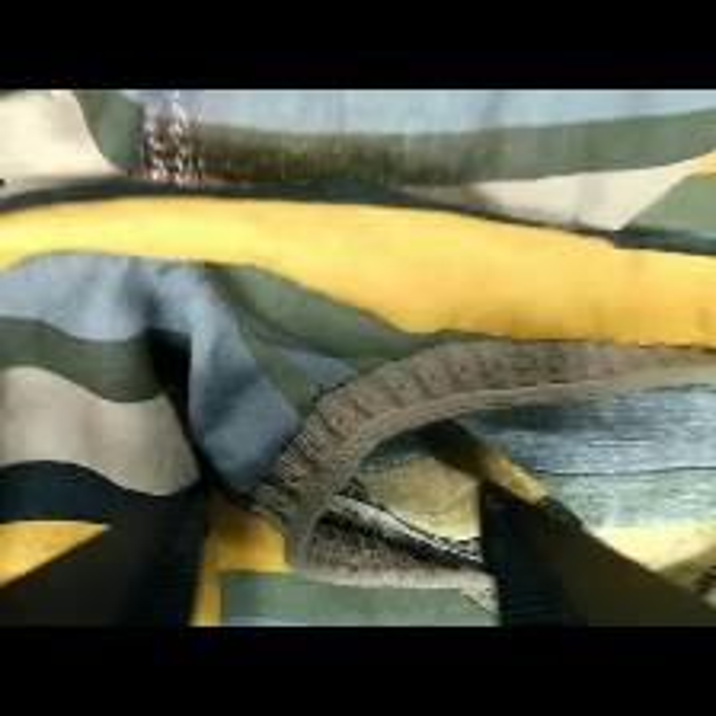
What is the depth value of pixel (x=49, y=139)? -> roughly 162 mm
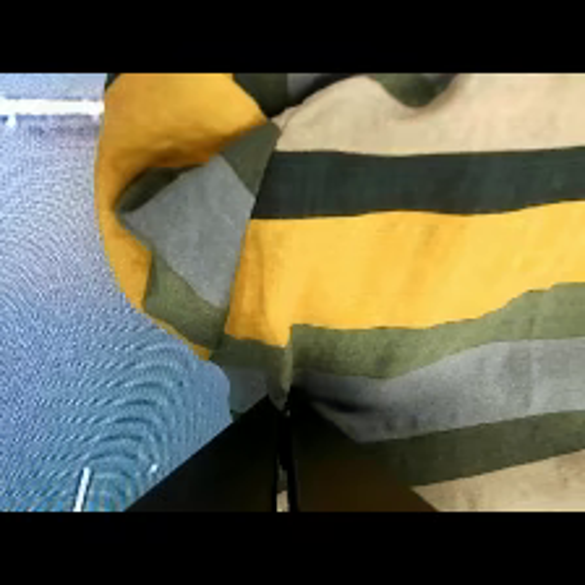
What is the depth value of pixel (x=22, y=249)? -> roughly 165 mm
